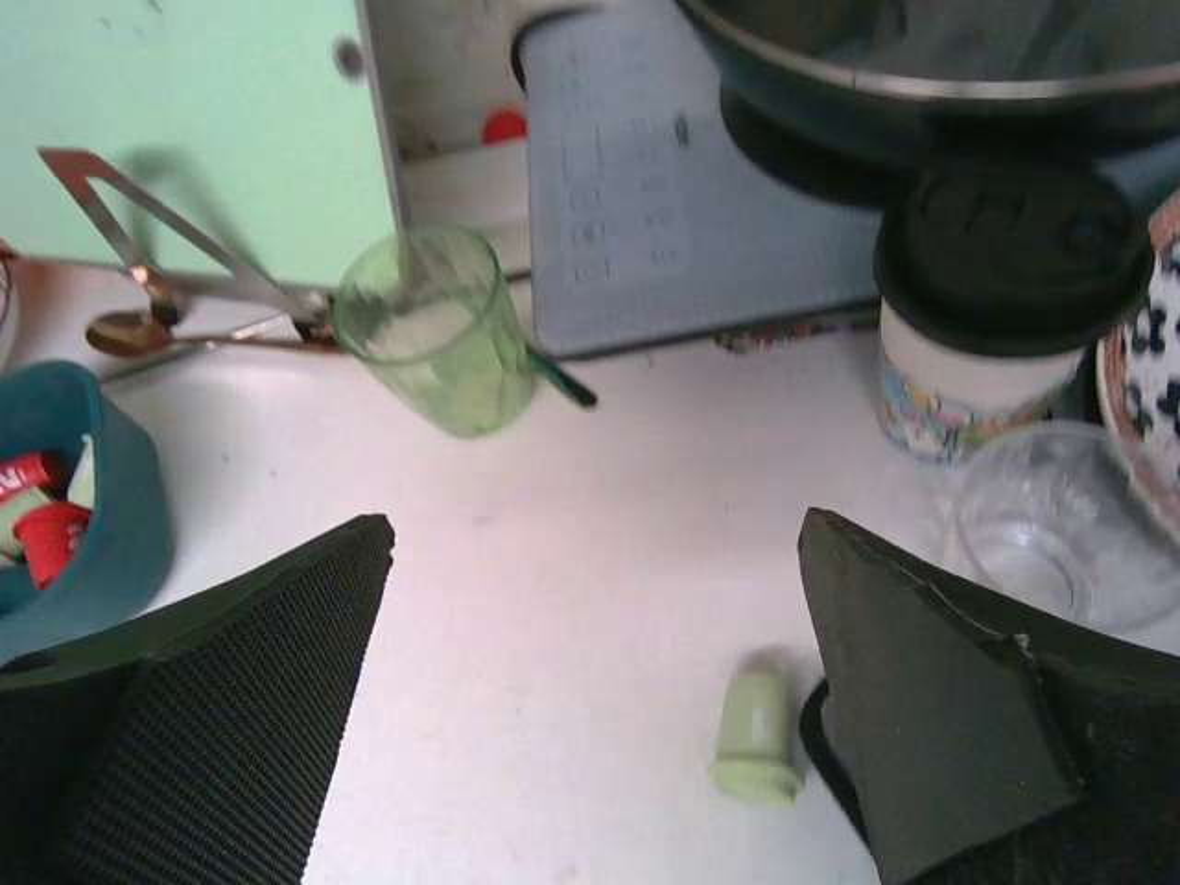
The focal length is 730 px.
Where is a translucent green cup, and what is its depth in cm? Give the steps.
Position in the image: (424, 314)
Edge pixels: (367, 251), (529, 399)
Apparent size = √((529 - 367)² + (399 - 251)²) = 219 px
Actual size ≈ 10.9 cm
Depth = focal length · actual size / apparent size = 730 · 10.9 / 219 = 36.3 cm
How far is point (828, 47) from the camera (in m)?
0.352
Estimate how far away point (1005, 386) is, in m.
0.260
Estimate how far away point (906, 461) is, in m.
0.336
